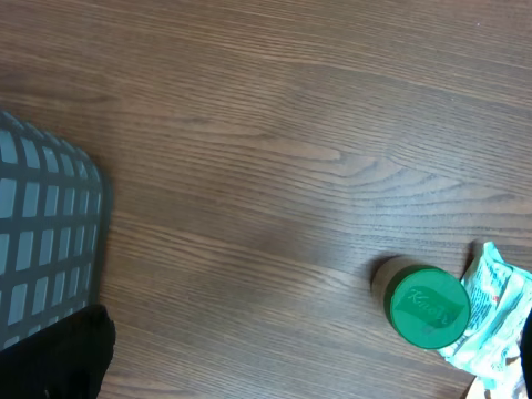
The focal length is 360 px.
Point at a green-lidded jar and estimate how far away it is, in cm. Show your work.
Pixel: (419, 293)
Endpoints: (402, 336), (437, 267)
Apparent span = √((437 − 402)² + (336 − 267)²) = 77 px
Actual span ≈ 6.3 cm
Depth = focal length × actual span ÷ apparent span = 360 × 6.3 ÷ 77 = 29.5 cm
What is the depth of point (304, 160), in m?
0.384
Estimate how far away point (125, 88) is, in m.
0.394
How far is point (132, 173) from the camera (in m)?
0.390
